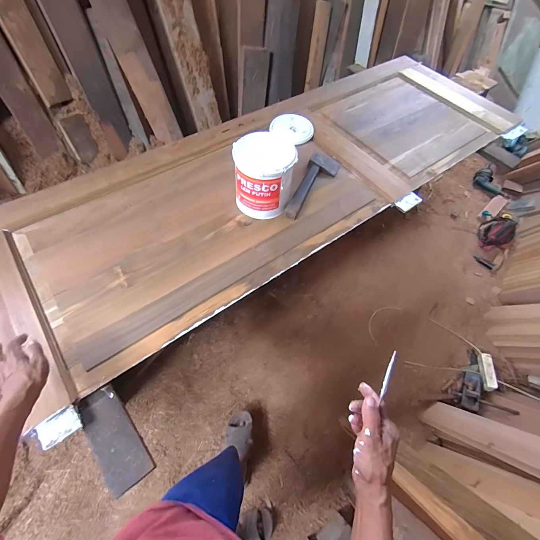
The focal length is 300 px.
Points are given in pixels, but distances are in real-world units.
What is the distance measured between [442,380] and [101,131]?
1854 mm

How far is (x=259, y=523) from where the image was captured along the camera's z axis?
1.082 meters

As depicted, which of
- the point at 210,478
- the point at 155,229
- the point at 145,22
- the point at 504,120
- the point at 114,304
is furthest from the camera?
the point at 504,120

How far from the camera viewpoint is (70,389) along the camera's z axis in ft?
2.142

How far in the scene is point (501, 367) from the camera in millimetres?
1436

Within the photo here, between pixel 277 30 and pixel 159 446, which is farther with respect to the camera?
pixel 277 30

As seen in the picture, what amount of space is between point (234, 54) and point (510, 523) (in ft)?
5.959

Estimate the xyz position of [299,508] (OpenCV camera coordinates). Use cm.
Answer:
(11.2, 89.9, 112.8)

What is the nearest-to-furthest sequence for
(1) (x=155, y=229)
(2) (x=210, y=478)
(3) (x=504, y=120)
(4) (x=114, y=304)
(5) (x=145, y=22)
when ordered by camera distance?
(2) (x=210, y=478) → (4) (x=114, y=304) → (1) (x=155, y=229) → (5) (x=145, y=22) → (3) (x=504, y=120)

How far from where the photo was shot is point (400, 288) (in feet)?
5.269

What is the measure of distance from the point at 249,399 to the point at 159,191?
3.083 ft

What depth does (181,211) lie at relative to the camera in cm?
94.2

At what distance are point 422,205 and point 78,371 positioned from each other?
1.938m

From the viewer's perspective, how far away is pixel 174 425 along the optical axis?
1242 mm

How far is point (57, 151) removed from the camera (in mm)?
1200

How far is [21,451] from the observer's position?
112.6cm

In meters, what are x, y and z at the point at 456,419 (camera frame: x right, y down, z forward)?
(0.714, 0.571, 1.143)

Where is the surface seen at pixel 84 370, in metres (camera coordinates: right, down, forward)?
(-0.421, 0.228, 0.679)

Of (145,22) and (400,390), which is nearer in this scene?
(145,22)

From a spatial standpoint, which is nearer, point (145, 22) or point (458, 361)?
point (145, 22)

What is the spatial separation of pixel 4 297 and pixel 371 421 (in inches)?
34.18

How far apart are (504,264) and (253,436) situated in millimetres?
1599

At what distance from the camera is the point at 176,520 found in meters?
0.498
